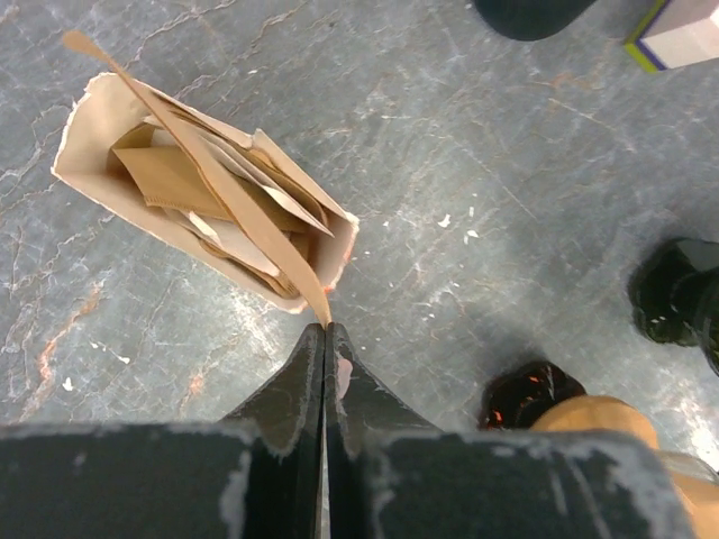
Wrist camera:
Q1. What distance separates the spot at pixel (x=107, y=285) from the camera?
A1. 0.347 m

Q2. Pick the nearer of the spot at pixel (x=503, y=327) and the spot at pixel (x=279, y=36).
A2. the spot at pixel (x=279, y=36)

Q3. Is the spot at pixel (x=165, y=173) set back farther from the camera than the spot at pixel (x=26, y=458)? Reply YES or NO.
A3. YES

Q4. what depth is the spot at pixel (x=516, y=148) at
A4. 0.380 m

